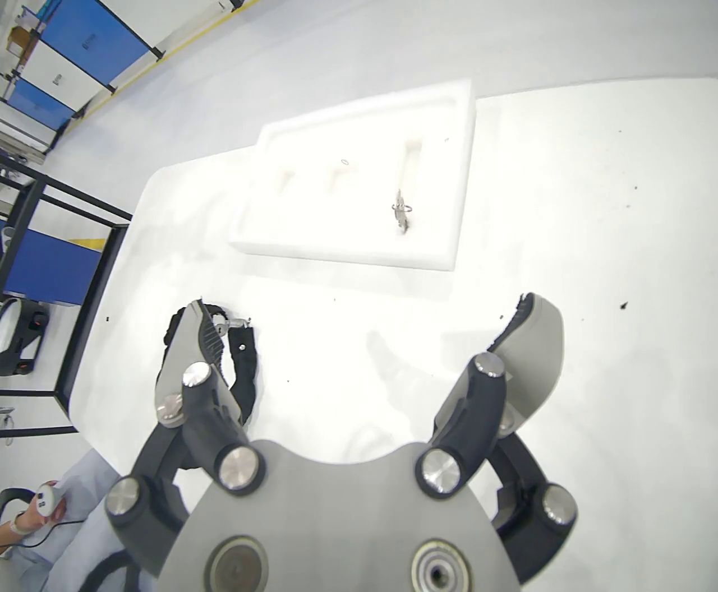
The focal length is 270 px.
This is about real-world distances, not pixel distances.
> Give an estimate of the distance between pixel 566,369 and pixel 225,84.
2.38 m
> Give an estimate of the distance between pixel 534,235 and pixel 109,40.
4.20 m
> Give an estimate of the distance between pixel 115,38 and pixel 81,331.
3.31 m
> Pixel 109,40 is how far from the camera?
2.42 m
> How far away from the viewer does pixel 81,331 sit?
1.00 m
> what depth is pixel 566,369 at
0.21 m
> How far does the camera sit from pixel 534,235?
0.25 m
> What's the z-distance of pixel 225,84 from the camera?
1.78 m
